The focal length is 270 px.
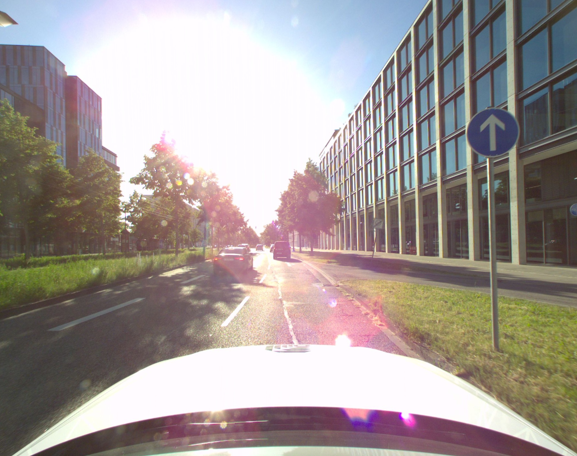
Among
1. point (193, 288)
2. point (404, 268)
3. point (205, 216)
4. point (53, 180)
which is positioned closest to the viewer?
point (193, 288)

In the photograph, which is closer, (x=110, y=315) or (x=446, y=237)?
(x=110, y=315)

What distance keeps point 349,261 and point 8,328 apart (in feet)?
61.2

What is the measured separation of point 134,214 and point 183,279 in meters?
33.9

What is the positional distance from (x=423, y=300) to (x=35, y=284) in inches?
386

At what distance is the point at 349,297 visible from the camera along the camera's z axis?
25.1 feet

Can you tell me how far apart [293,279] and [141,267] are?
703cm

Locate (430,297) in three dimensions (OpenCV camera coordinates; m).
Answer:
(3.59, 1.76, 6.92)

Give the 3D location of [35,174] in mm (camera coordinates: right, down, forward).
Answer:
(-19657, -4024, 21086)

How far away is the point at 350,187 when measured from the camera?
170ft

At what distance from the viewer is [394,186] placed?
35.2 m

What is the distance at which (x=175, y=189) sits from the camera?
19970 mm

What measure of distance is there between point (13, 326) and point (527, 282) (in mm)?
15381

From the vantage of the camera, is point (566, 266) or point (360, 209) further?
point (360, 209)

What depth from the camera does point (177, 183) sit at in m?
19.8

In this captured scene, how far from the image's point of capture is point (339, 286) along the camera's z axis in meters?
9.77

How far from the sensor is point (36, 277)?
786cm

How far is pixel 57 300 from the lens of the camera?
6.99 meters

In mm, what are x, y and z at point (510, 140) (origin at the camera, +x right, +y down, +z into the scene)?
(2702, -1040, 3433)

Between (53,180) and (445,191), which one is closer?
(53,180)

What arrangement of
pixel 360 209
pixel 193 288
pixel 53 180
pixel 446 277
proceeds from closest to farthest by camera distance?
1. pixel 193 288
2. pixel 446 277
3. pixel 53 180
4. pixel 360 209

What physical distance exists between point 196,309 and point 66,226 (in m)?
42.4

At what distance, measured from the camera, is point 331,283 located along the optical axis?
10864mm
